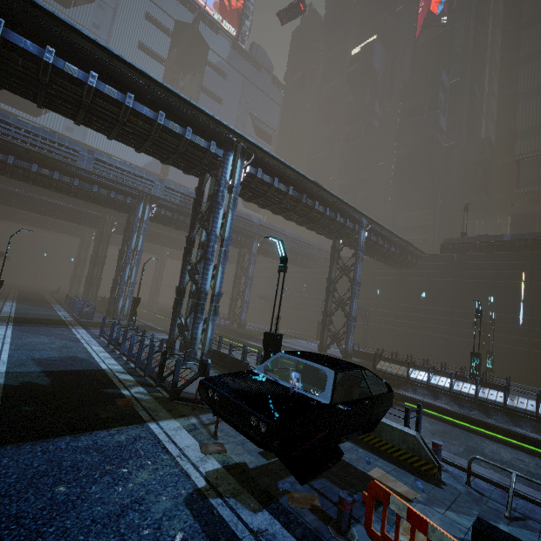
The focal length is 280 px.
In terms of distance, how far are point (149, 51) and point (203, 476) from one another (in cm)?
6682

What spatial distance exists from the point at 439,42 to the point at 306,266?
162 feet

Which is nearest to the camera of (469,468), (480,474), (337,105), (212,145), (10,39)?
(469,468)

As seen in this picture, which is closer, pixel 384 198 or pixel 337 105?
pixel 384 198

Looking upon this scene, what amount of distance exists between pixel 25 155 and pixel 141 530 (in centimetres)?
2642

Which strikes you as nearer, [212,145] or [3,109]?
[212,145]

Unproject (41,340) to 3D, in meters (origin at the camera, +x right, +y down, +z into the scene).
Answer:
(-11.27, 3.46, 13.79)

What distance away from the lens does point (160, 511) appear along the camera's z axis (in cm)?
430

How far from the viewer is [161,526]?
4034 millimetres

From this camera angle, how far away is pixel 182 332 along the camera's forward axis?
48.2ft

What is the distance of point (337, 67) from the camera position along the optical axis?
2776 inches

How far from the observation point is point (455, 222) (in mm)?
44345

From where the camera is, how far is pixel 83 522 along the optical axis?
3.92 meters

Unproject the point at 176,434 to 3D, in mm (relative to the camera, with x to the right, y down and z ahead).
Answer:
(-2268, 3963, 6739)

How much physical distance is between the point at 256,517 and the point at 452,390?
1590cm

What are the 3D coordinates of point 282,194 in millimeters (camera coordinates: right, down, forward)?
(770, -4930, 18090)

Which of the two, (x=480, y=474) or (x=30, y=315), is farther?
(x=30, y=315)

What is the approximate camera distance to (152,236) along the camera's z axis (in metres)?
41.6

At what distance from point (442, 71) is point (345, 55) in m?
31.9

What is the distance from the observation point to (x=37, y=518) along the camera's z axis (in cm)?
386

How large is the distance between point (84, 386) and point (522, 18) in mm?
70652

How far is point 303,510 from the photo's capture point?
478 cm

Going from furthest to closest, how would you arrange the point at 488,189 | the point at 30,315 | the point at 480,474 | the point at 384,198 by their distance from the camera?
the point at 384,198 → the point at 488,189 → the point at 30,315 → the point at 480,474
